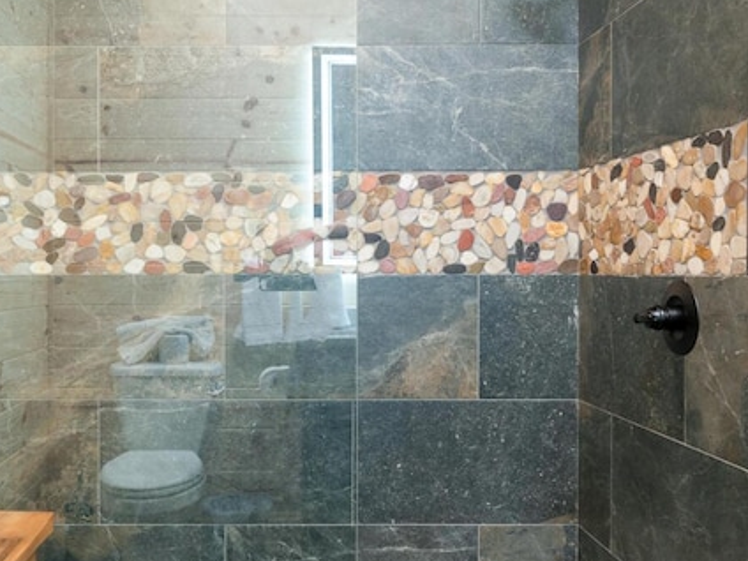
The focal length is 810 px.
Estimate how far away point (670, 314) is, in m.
1.646
